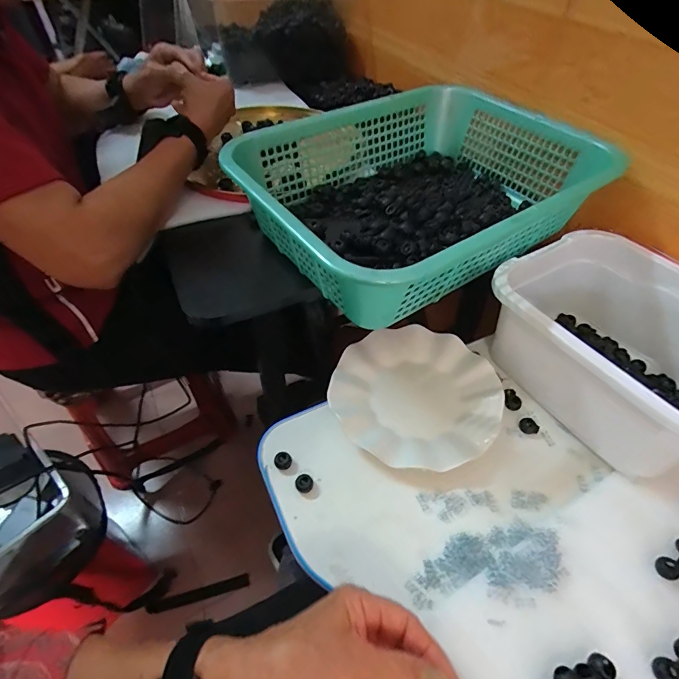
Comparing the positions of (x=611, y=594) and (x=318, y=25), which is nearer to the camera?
(x=611, y=594)

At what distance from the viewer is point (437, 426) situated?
45.5cm

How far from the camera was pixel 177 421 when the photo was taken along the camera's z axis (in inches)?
46.57

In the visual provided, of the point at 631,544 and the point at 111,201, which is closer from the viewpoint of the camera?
the point at 631,544

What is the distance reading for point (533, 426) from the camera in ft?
1.475

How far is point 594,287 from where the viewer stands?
0.512 m

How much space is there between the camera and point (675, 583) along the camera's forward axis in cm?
34.9

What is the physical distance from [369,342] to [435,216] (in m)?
0.169

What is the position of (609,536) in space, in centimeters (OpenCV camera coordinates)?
(24.4, 17.7, 37.5)

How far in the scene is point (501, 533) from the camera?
1.257 feet

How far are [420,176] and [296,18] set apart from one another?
1.681 ft

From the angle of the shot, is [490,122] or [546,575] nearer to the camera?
[546,575]

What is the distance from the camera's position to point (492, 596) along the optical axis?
342 millimetres

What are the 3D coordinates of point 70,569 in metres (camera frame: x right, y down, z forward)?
(-0.426, 0.364, 0.660)

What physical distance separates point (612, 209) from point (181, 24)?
4.755 ft

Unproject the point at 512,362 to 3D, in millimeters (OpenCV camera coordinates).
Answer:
(205, 28, 494)

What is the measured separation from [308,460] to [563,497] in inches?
10.00

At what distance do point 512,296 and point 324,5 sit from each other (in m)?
0.756

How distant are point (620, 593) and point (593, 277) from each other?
0.337m

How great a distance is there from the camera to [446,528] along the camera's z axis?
389 mm

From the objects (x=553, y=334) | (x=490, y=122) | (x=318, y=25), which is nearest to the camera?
(x=553, y=334)

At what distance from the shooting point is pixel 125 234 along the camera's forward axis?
0.572 meters

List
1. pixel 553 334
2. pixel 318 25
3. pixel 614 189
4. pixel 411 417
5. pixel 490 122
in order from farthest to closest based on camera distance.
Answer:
pixel 318 25 → pixel 490 122 → pixel 614 189 → pixel 411 417 → pixel 553 334
